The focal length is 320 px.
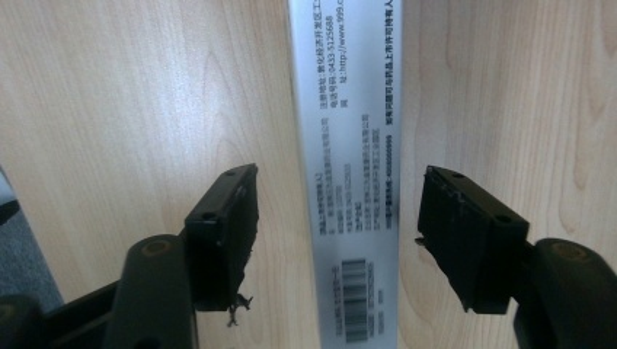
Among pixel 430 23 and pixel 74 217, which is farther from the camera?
pixel 74 217

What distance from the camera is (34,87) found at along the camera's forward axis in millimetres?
164

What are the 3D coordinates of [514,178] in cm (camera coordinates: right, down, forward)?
(13.5, 0.3, 20.5)

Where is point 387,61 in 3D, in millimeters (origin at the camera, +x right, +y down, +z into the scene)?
(20, -28, 80)

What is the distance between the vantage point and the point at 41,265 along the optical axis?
0.865 m

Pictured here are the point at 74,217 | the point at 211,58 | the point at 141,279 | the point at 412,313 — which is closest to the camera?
the point at 141,279

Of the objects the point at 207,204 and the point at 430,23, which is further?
the point at 430,23

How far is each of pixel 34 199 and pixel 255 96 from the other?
5.73 inches

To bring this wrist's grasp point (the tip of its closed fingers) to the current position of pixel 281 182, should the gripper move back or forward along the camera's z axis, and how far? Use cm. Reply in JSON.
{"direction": "forward", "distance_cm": 8.1}

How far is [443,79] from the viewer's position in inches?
7.03

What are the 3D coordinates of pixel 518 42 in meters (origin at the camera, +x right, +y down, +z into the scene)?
(0.117, -0.073, 0.175)

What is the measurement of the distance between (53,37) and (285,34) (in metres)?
0.116

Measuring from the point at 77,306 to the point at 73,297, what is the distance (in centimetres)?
19.5

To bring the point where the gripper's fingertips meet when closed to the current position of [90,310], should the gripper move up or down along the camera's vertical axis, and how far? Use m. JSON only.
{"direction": "down", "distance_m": 0.021}

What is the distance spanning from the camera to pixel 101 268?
0.673ft

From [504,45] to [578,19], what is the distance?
0.041m

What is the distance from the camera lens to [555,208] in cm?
21.6

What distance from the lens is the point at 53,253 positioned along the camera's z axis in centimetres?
19.9

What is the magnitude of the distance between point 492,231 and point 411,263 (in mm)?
166

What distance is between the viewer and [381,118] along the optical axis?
0.084 meters

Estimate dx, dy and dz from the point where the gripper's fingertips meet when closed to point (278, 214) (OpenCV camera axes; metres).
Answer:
(-0.027, 0.019, 0.088)

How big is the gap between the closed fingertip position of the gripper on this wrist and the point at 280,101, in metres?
0.083

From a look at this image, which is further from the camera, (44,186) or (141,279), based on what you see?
(44,186)

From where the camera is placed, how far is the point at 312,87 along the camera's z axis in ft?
0.265

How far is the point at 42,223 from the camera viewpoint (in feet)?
0.627

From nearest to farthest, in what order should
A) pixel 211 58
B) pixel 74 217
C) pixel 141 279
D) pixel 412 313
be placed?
pixel 141 279 → pixel 211 58 → pixel 74 217 → pixel 412 313

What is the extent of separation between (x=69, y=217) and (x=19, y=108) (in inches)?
2.61
